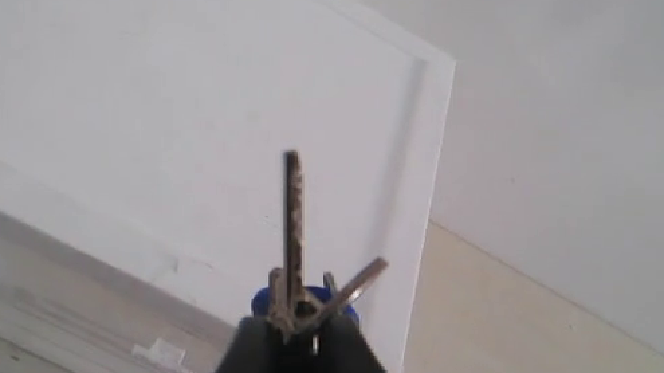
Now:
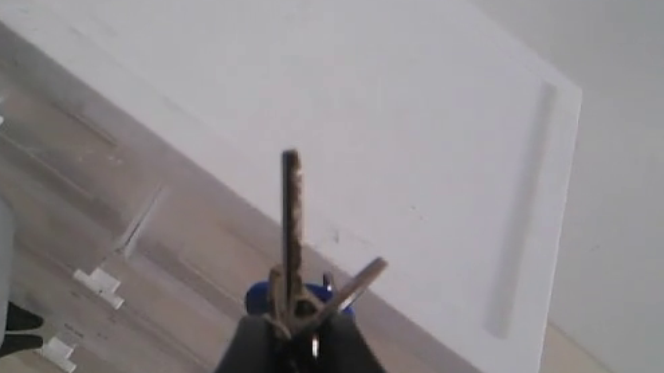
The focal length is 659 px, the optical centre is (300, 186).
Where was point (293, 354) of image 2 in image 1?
on the gripper
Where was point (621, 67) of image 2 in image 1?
[507, 7]
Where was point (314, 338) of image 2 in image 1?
on the gripper
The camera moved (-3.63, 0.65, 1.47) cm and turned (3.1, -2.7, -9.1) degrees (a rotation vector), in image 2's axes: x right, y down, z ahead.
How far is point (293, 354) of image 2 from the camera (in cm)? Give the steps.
Match in image 1: it moves with the camera, so can't triangulate
Depth ≈ 10.3 cm
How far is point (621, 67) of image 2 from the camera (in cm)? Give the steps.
Match in image 1: (507, 7)
Lens distortion: small
Corrected for the turn = (507, 7) rotated by (-3.1, 2.7, 9.1) degrees = (562, 79)
Disparity in x = 562 − 621 = -59 px
Pixels from centre = 562 − 300 = 262 px
Depth = (focal length × move right − pixels from centre × move ahead) / disparity = (659 × (-3.63) − 262 × 1.47) / (-59) = (-2392.17 − 385.14) / (-59) = -2777.31 / (-59) = 47.1 cm
